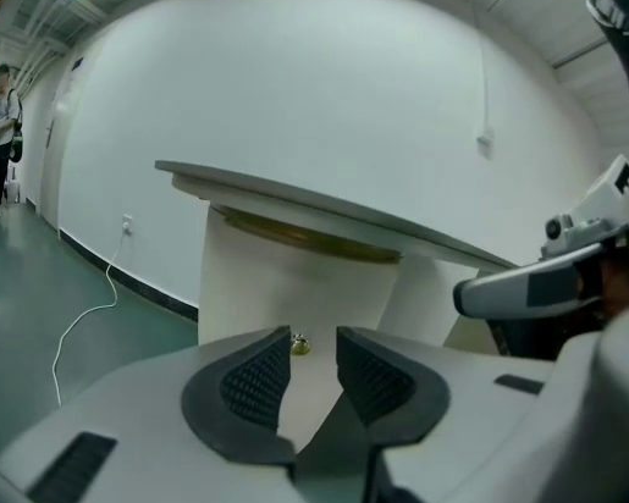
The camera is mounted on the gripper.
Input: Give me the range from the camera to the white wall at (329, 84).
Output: 24.9 inches
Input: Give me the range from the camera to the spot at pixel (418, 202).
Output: 28.6 inches
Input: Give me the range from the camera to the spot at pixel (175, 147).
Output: 28.7 inches
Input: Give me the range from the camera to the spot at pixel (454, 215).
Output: 28.7 inches
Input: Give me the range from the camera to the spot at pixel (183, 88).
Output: 25.6 inches
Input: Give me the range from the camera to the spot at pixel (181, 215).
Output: 31.2 inches
